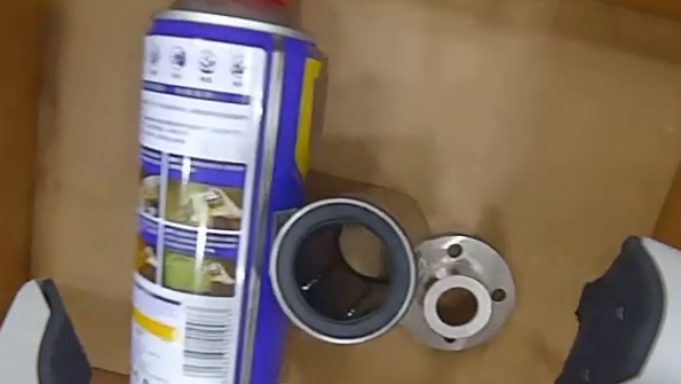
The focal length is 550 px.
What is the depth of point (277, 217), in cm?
19.1
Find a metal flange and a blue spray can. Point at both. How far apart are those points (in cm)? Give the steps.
Metal flange: at (462, 295), depth: about 24.3 cm
Blue spray can: at (207, 204), depth: about 18.2 cm
Offset across the image: about 10.4 cm
Depth offset = 24.3 - 18.2 = 6.1 cm
Distance = sqrt(offset across the image^2 + depth offset^2) = sqrt(10.4^2 + 6.1^2) = 12.1 cm
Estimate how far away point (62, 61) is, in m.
0.236
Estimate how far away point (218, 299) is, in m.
0.193
